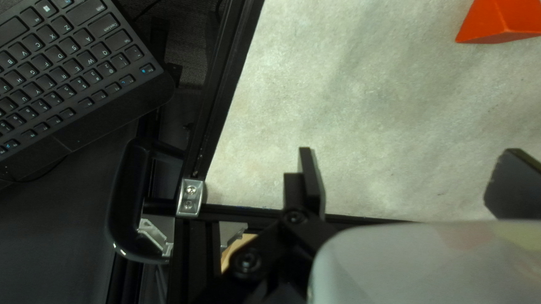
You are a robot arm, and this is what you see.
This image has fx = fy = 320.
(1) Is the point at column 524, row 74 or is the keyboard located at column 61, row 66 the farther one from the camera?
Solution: When the point at column 524, row 74 and the keyboard located at column 61, row 66 are compared by camera distance, the farther is the keyboard located at column 61, row 66.
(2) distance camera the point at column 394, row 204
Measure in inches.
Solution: Relative to the camera, the point at column 394, row 204 sits at a depth of 14.6 inches.
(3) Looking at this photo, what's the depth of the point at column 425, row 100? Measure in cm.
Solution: Along the camera's viewing axis, the point at column 425, row 100 is 27.5 centimetres out.
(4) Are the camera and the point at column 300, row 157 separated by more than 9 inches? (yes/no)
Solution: No
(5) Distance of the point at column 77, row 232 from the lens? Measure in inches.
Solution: In this image, the depth of the point at column 77, row 232 is roughly 24.6 inches.
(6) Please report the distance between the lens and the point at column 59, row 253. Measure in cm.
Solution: The point at column 59, row 253 is at a depth of 59.5 centimetres.
